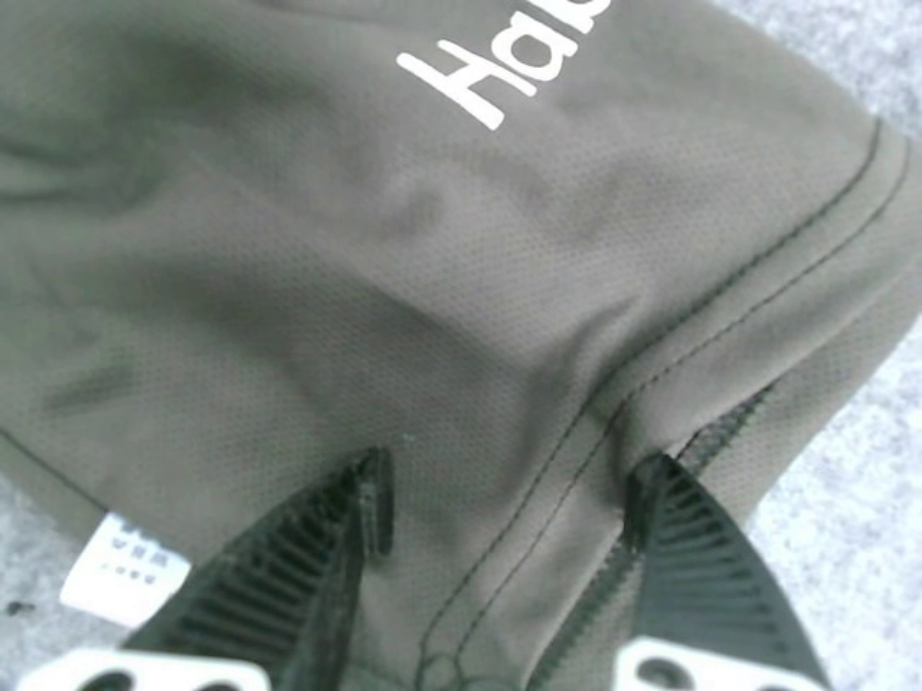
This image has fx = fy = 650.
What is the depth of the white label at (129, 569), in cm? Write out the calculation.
Real size ~ 1.9 cm
Edges: (99, 617), (150, 539)
Apparent size = sqrt((150 - 99)**2 + (617 - 539)**2) = 93 px
Depth = focal length * real size / apparent size = 650 * 1.9 / 93 = 13.3 cm
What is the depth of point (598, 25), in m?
0.145
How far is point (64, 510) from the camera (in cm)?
13.7
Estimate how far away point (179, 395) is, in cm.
13.7
